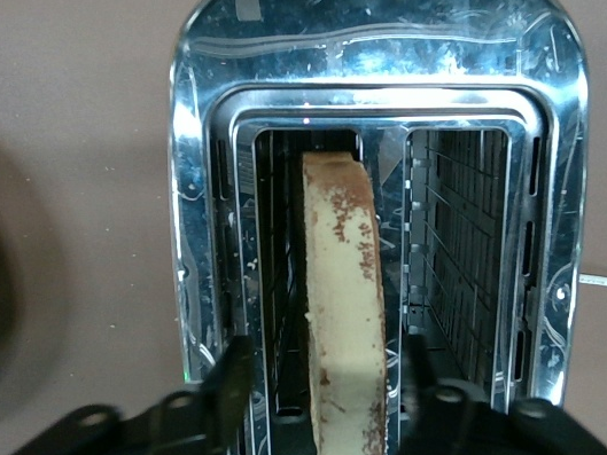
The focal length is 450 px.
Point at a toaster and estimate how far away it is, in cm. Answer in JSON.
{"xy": [438, 71], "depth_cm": 14.7}
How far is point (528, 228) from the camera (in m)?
0.17
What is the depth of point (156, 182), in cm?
33.4
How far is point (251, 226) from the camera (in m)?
0.16
